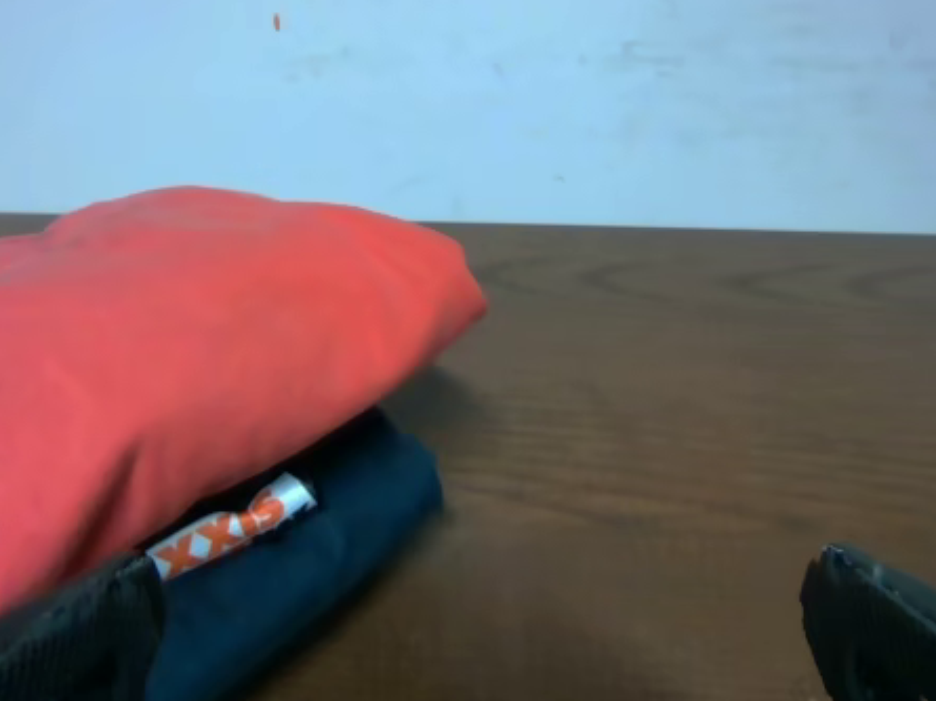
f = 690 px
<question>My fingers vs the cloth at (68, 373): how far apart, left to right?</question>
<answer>0.118 metres to the left.</answer>
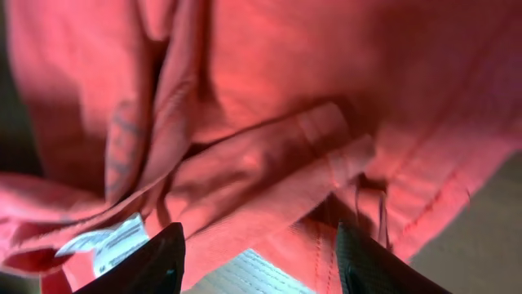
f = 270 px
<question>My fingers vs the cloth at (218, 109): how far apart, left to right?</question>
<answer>0.024 metres to the left.</answer>
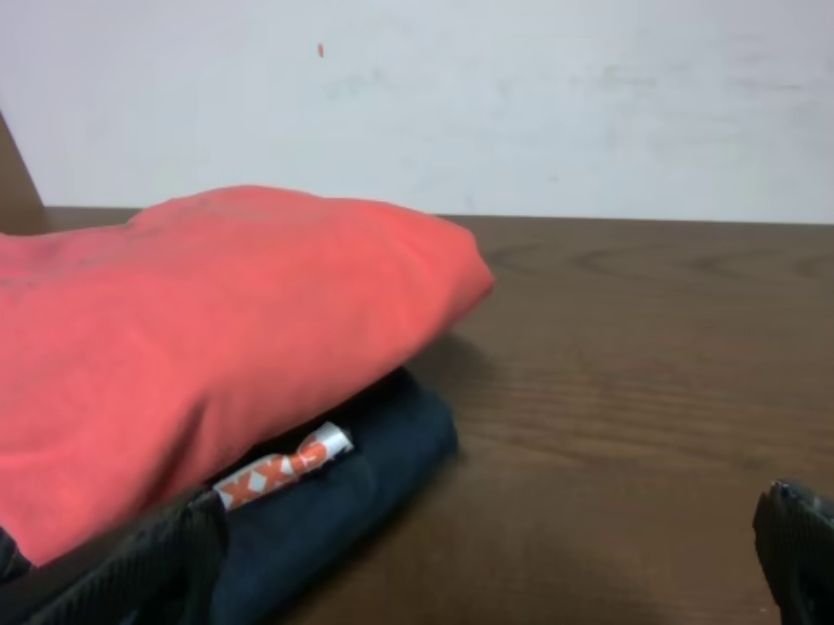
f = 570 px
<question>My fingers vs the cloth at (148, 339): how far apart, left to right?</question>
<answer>0.118 metres to the left.</answer>
